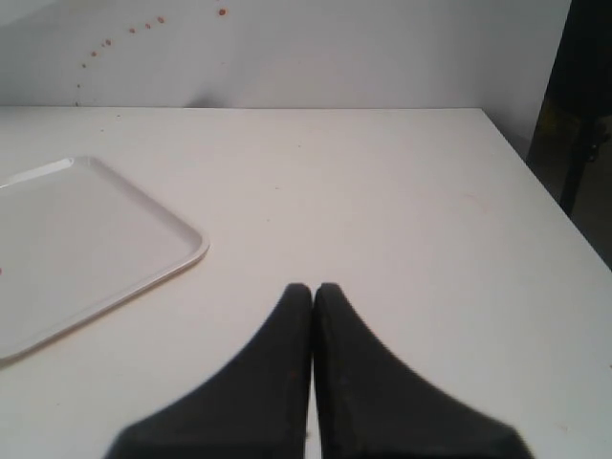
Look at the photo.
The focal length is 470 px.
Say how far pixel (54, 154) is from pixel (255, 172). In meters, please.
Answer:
0.257
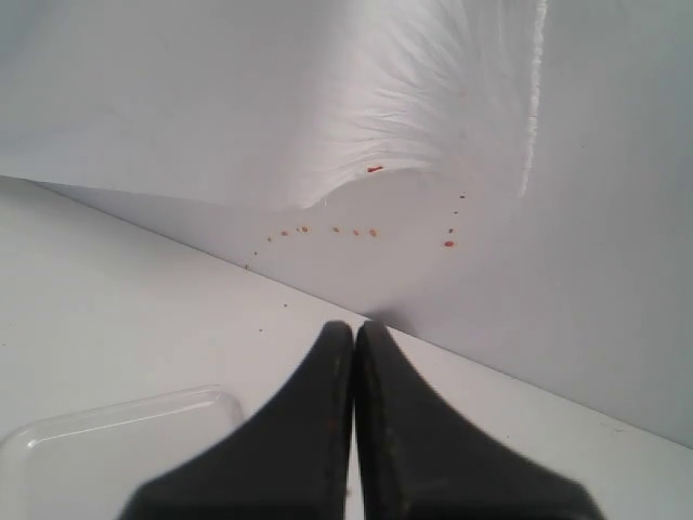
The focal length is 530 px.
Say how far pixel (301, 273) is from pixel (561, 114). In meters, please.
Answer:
0.358
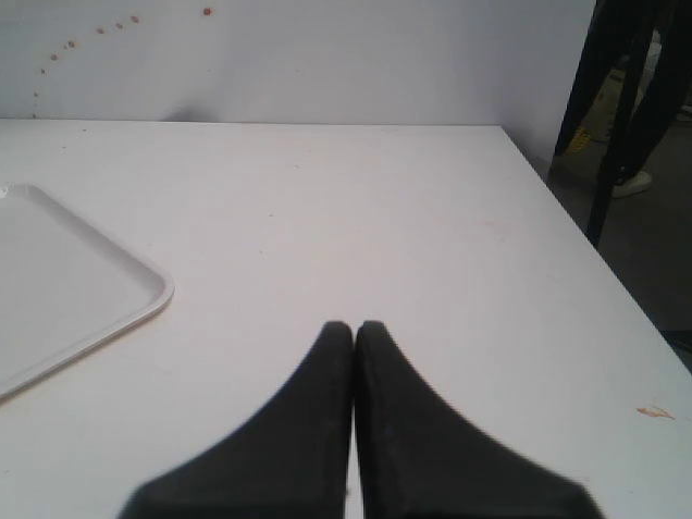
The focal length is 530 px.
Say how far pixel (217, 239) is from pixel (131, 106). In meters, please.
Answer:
0.324
